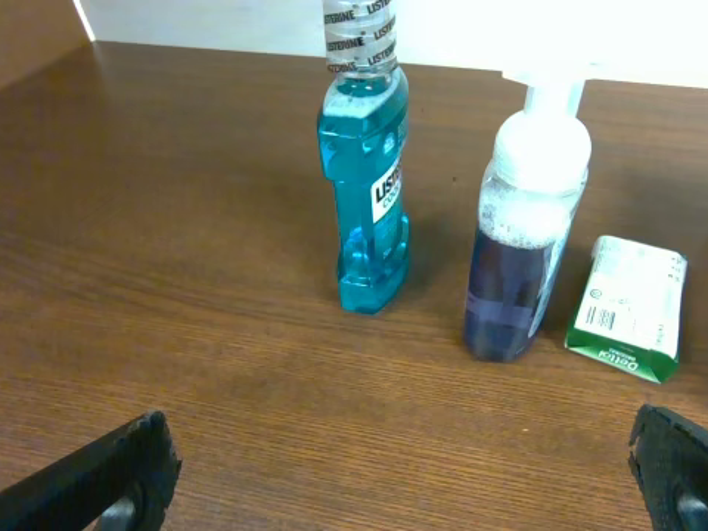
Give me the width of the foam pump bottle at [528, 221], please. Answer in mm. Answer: 43 mm
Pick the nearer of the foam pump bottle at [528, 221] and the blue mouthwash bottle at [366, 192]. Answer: the foam pump bottle
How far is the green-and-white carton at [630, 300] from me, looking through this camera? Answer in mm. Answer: 270 mm
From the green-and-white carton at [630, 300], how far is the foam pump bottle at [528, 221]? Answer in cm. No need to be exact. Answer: 11 cm
